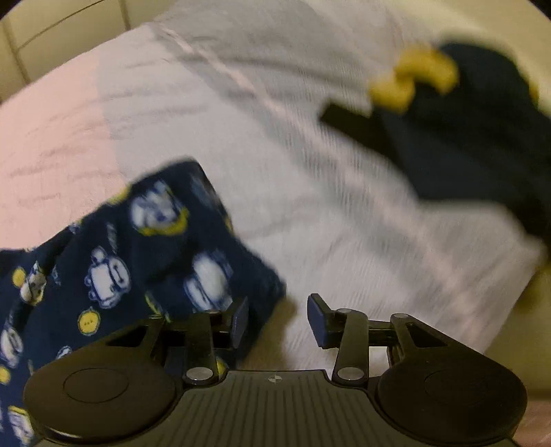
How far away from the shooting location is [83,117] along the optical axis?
0.406 metres

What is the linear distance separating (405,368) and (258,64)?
22.63 inches

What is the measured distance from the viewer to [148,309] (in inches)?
7.95

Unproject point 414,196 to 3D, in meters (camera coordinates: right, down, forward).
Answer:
(0.181, -0.056, 0.298)

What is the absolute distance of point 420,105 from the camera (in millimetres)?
316

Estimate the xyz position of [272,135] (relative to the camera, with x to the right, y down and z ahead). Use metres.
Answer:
(-0.003, -0.149, 0.349)

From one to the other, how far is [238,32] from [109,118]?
1.218ft

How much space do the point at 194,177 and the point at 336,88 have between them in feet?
1.183

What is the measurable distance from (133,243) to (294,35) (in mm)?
571

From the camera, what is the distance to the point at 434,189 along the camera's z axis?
289 millimetres

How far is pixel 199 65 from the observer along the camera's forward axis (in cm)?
47.0

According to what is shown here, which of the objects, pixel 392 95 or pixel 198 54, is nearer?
pixel 392 95

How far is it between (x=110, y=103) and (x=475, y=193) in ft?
2.294

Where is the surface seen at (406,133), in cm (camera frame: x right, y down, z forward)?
(19.5, -15.6, 32.3)

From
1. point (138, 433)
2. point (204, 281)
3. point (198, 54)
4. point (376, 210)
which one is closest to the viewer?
point (138, 433)

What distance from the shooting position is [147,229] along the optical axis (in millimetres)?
213

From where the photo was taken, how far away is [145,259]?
0.691 ft

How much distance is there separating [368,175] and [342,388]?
0.308 meters

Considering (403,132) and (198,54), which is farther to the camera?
(198,54)

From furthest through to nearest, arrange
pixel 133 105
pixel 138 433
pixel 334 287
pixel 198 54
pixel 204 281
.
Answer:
1. pixel 198 54
2. pixel 133 105
3. pixel 334 287
4. pixel 204 281
5. pixel 138 433

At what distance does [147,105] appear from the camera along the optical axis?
1.341ft

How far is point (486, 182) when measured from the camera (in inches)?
11.03

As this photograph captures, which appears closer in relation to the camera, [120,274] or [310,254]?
[120,274]
